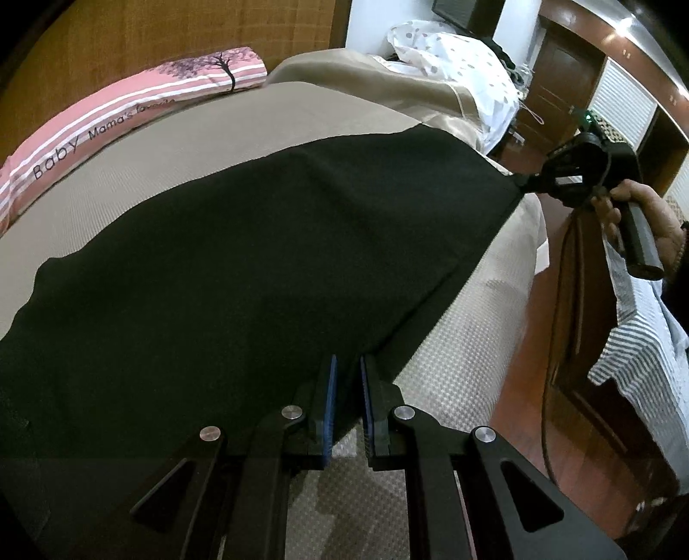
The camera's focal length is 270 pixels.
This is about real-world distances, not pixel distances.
- Let me check the distance from the point at column 208, row 334 to the point at column 504, row 112. Reply in plain English.
- I get 1065 millimeters.
- At what distance from the camera does the point at column 504, row 112 appear? Reply in plain English.
- Depth: 660 millimeters.
- Please identify which of the point at column 480, row 368 and the point at column 415, row 93 is nearest the camera. Reply in plain English.
- The point at column 480, row 368 is closer to the camera.
- What is the depth value of the point at column 208, row 334? Reply in plain English.
- 123 millimeters or so.
